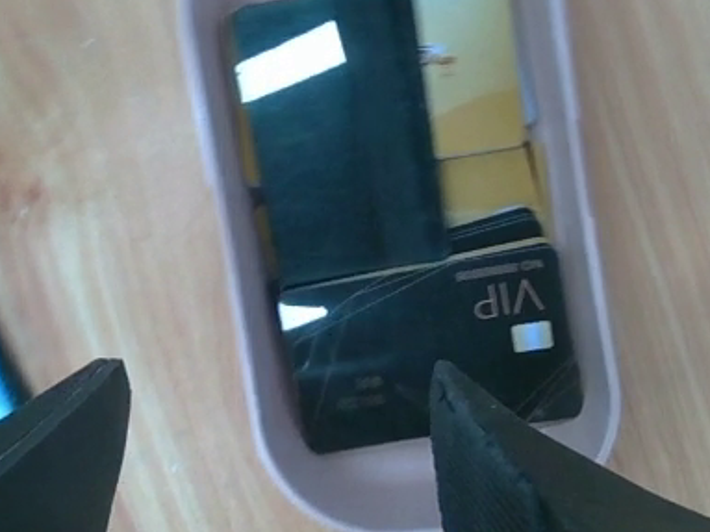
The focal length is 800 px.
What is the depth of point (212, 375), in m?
0.277
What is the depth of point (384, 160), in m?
0.241
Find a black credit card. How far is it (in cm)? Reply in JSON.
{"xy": [469, 312], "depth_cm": 24.2}
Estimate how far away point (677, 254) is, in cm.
24.5
